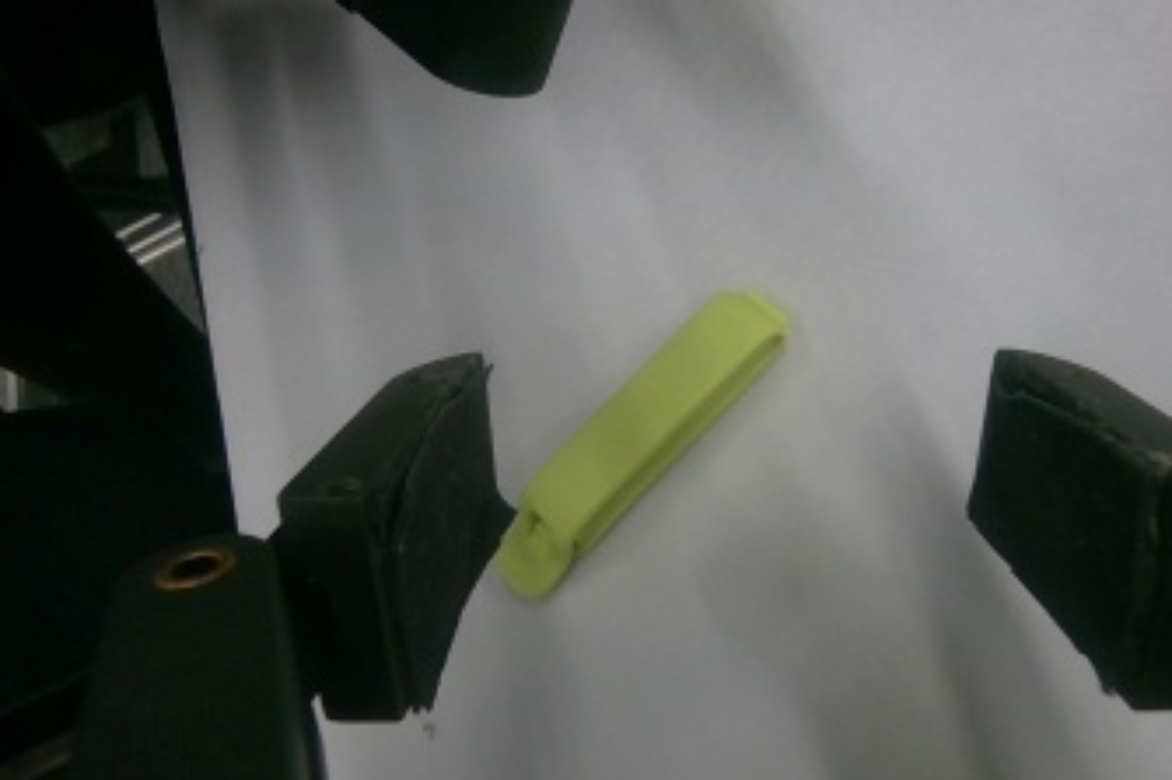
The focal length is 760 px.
Query: Depth to the yellow-green clip at (641,438), please. [mm] No need to be exact. Write numbers in words.
Result: One hundred twenty-eight millimetres.
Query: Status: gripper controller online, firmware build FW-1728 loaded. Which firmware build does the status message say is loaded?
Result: The loaded firmware build is FW-1728.
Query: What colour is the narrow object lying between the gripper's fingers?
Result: Yellow-green
Query: How long do you think the yellow-green clip at (641,438) is, in mm? No need to be exact. Write numbers in words.
Result: Sixty-seven millimetres.
Query: will need to grip the yellow-green clip at (641,438), how wide is it
[mm] No need to be exact. Write numbers in words.
Result: Fifteen millimetres.
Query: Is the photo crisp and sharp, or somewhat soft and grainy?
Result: Somewhat soft and grainy
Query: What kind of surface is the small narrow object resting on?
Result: A plain, whitish flat surface
